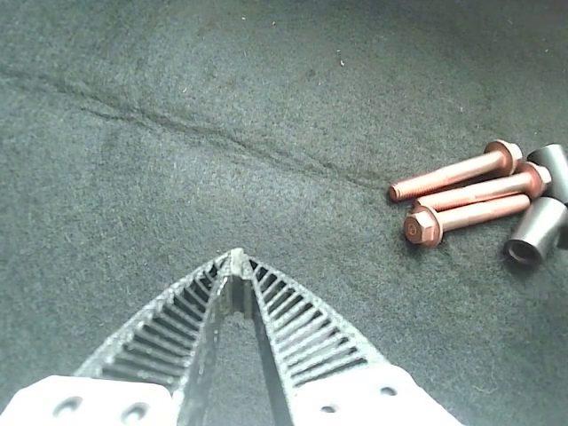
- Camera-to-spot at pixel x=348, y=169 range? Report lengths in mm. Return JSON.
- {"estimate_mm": 197}
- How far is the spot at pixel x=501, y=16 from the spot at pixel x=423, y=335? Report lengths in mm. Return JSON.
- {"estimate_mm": 226}
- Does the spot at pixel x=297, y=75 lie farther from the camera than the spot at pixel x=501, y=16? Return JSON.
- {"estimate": false}
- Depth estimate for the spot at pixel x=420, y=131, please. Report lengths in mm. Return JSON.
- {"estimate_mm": 217}
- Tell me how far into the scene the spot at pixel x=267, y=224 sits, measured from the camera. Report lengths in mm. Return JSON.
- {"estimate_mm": 177}
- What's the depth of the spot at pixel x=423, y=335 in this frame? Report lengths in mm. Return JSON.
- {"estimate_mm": 175}
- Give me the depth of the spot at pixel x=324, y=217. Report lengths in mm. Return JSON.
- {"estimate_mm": 185}
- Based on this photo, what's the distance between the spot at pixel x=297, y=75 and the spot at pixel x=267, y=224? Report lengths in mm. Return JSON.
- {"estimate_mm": 85}
